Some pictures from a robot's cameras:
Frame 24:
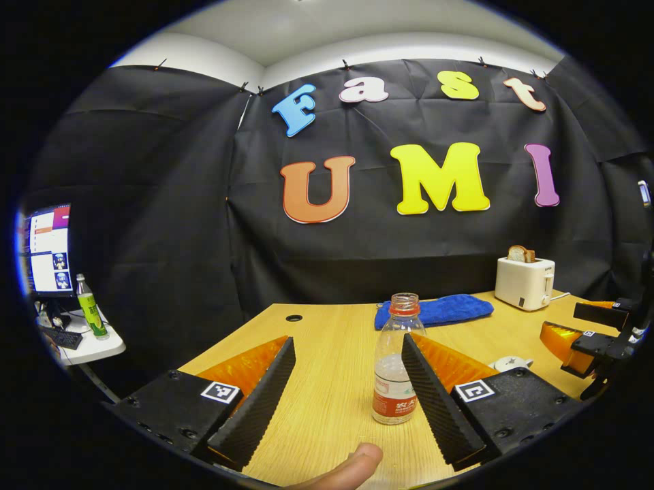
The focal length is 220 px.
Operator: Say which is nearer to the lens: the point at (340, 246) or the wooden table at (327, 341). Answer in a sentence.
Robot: That would be the wooden table at (327, 341).
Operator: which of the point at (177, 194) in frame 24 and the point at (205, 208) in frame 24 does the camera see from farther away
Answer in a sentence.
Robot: The point at (205, 208) in frame 24, it's more distant.
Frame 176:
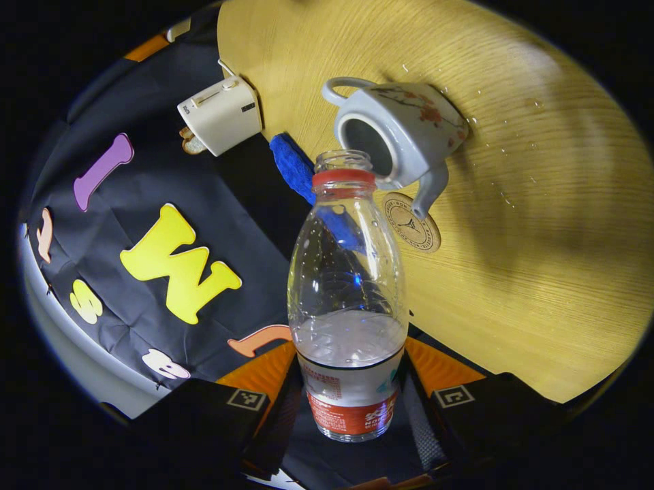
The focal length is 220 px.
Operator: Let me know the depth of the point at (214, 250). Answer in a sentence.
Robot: The point at (214, 250) sits about 54.9 cm away.
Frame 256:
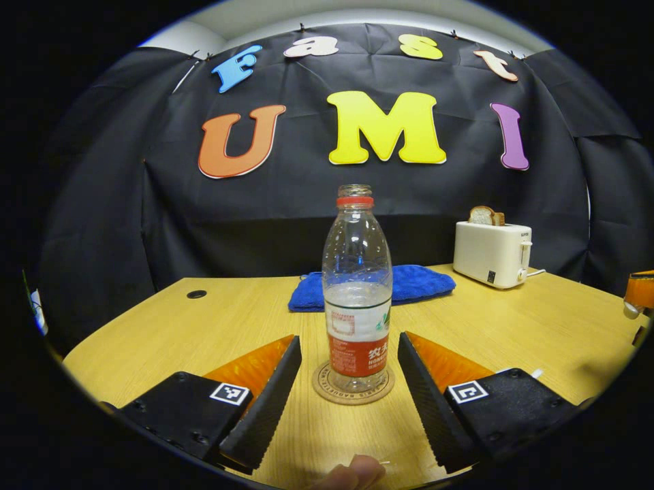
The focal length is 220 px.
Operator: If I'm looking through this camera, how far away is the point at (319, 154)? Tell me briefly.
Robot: Roughly 52.8 cm.
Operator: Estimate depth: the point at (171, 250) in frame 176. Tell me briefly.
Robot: About 51.7 cm from the camera.
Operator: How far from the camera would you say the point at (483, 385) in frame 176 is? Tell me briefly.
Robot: Approximately 5.2 cm.
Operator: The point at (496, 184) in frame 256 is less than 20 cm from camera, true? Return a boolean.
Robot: false
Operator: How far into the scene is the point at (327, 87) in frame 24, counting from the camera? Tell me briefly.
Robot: Roughly 78.4 cm from the viewpoint.
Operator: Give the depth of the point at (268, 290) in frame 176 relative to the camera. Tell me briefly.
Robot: Roughly 60.3 cm.
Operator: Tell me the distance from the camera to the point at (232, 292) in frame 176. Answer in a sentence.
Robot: The depth is 58.6 cm.
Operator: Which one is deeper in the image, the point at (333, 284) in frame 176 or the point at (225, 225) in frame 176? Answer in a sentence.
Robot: The point at (225, 225) in frame 176 is further.
